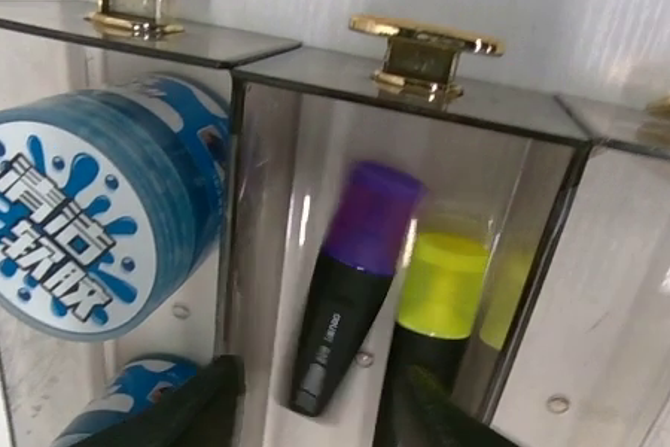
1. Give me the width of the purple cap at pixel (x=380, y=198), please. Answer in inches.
About 1.0 in
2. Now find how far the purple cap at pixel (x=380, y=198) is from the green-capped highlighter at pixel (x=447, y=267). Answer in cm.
About 3.1 cm
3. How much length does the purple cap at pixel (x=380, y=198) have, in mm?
About 35 mm
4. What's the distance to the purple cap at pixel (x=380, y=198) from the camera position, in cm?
About 18.9 cm
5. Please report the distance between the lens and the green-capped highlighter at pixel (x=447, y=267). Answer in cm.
About 19.3 cm
